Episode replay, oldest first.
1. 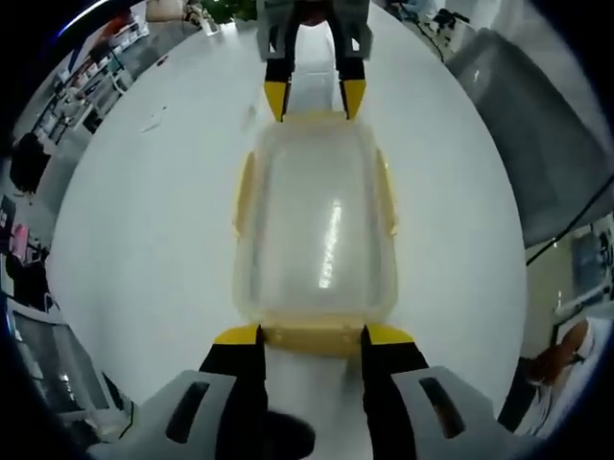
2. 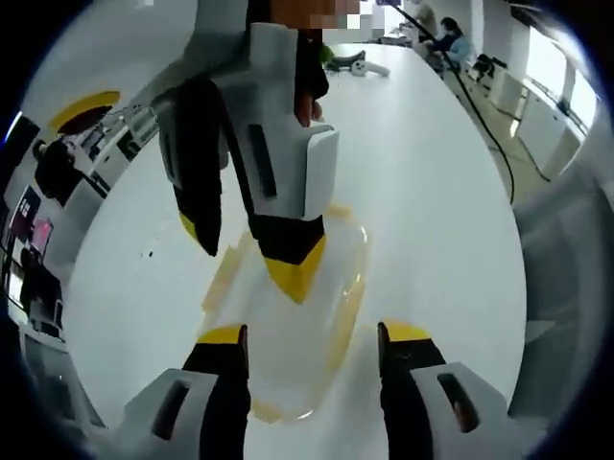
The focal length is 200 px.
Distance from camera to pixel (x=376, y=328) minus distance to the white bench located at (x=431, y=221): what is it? Around -4.8 cm
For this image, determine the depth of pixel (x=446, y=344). Around 15.3 cm
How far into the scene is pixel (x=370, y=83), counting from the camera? Around 48.5 cm
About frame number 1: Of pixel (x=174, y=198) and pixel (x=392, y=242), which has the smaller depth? Pixel (x=392, y=242)
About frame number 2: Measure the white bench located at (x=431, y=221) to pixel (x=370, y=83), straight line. Around 50.8 cm
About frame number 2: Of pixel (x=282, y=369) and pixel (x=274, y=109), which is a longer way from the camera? Pixel (x=282, y=369)
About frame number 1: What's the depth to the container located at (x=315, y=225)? Around 16.2 cm
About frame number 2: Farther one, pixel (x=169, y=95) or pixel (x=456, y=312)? Pixel (x=456, y=312)
